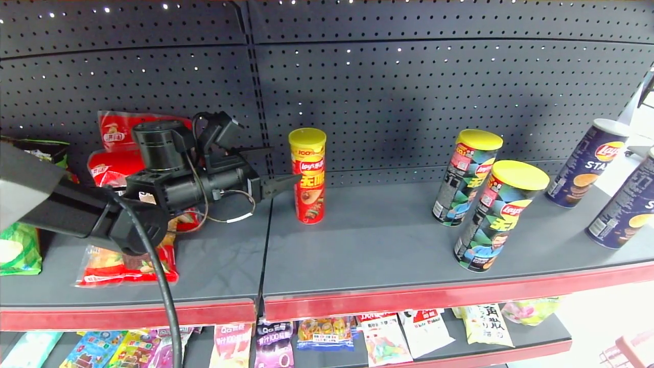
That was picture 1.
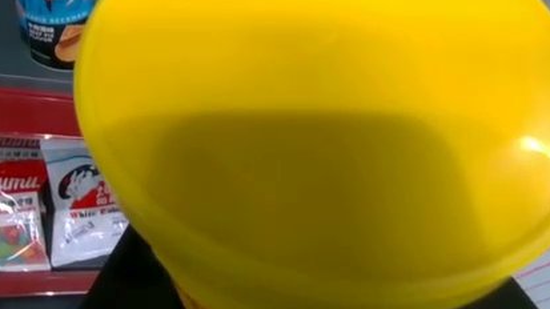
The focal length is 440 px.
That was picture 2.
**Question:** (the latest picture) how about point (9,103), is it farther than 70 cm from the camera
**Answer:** Nope.

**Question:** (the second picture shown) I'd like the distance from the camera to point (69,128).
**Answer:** About 34.7 cm.

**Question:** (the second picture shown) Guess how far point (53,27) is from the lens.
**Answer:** About 30.2 cm.

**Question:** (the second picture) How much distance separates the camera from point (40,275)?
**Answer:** About 63.7 cm.

